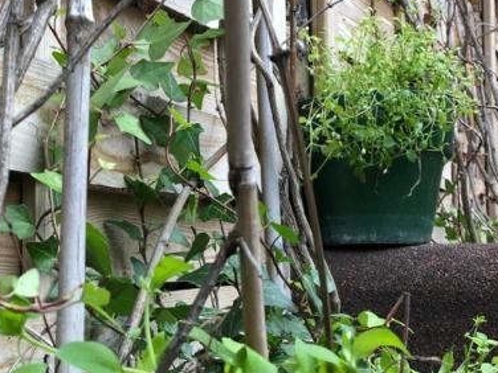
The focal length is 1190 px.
In this picture, how far from the camera is the potted herb plant near (x=382, y=130)? About 1.24 metres from the camera.
Are the camera and the green plastic plant pot near (x=379, y=203) separated by more than 0.7 metres? Return a boolean. True
Tell me how far into the scene the surface at (x=360, y=290) sits, measured from the camera. 1.25 metres from the camera.
